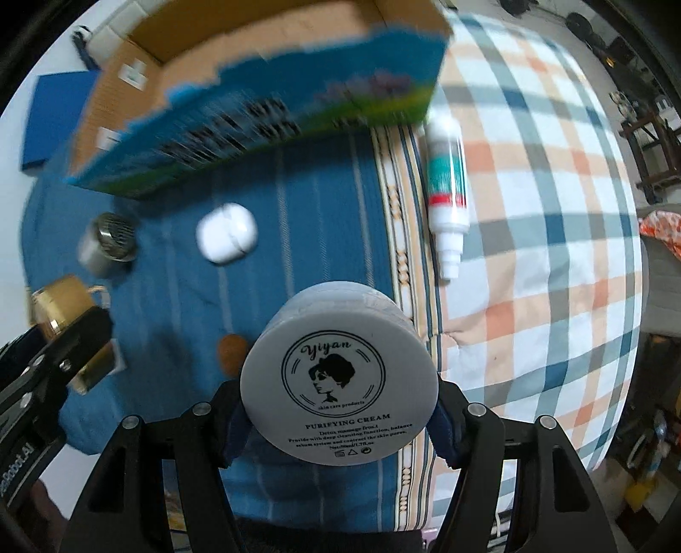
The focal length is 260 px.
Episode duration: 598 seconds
Q1. Is the white tube at <447, 187> or is point <184, 260> the farther one from the camera?
A1. point <184, 260>

Q2. How far does the white earbud case at <227, 238> lie from the point of view of this shot in millimetres?
A2. approximately 197 millimetres

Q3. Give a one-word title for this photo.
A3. Tabletop

Q4. Depth to the white cream jar at <339, 379>, please. Use millimetres.
A4. approximately 81 millimetres

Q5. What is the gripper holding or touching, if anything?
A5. The gripper appears to be holding a round white jar between its black fingers.

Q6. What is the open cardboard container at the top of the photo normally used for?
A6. Storing or carrying things

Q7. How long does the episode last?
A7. The episode lasts 598 seconds.

